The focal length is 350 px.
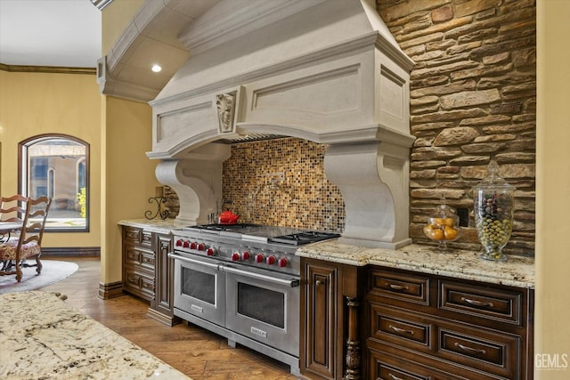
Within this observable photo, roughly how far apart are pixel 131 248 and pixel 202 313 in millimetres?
1565

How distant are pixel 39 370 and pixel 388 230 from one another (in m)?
2.03

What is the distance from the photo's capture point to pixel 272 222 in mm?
3500

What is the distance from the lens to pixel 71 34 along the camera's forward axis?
5.29m

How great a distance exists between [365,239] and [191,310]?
5.88ft

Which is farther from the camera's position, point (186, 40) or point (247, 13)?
point (186, 40)

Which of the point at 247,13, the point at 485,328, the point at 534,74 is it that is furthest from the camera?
the point at 247,13

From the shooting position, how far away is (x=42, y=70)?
6633 millimetres

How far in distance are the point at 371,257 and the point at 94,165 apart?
252 inches

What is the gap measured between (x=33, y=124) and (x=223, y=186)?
16.5ft

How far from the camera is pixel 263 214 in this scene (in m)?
3.59

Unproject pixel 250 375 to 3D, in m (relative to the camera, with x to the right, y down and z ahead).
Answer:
(-0.25, 1.34, 2.48)

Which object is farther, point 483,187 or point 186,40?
point 186,40

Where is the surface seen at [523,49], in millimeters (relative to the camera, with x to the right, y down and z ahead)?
(1472, -870, 2133)

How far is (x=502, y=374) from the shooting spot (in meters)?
1.68

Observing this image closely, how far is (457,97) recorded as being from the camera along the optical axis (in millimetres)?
2361

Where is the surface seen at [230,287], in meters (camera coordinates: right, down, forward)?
(-0.45, 0.80, 2.85)

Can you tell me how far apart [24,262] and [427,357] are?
6.52 m

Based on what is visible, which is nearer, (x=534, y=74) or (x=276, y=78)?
(x=534, y=74)

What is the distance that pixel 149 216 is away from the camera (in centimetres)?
455

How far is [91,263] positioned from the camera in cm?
606

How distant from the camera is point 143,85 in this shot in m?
4.41

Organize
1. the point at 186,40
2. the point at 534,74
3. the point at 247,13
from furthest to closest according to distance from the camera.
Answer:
the point at 186,40 > the point at 247,13 > the point at 534,74
